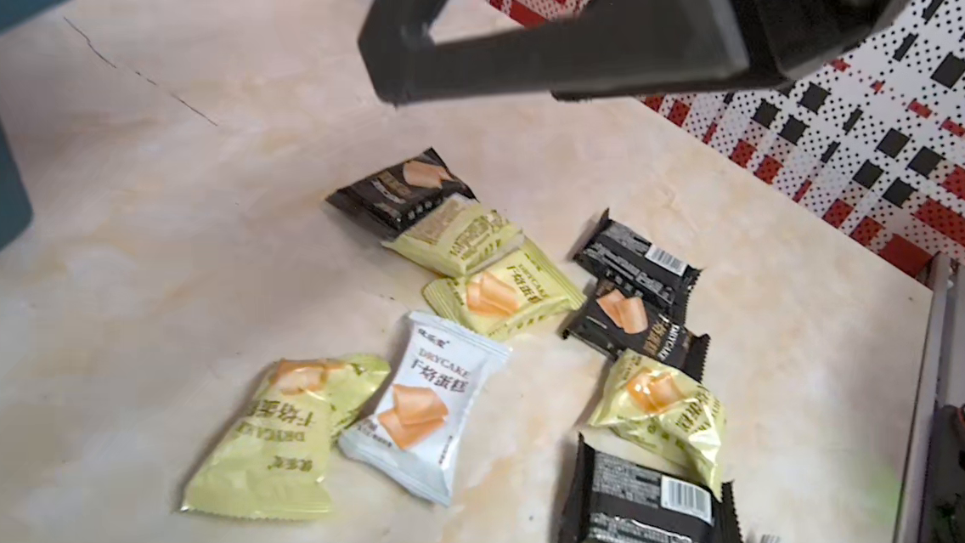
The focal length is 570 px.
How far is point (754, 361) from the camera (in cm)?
37.4
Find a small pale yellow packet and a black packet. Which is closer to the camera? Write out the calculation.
Small pale yellow packet: pixel (656, 409), depth ≈ 29.3 cm
Black packet: pixel (633, 511), depth ≈ 26.2 cm
Compare the depths: 26.2 < 29.3
Answer: black packet
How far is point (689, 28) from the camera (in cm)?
8.3
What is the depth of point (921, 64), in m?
0.487
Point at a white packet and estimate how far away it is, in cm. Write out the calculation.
Position in the image: (407, 437)
Opposite edges: (391, 477), (461, 326)
Apparent size = sqrt((461 - 391)^2 + (477 - 326)^2) = 166 px
Physical size ≈ 7.9 cm
Depth = focal length * physical size / apparent size = 570 * 7.9 / 166 = 27.1 cm
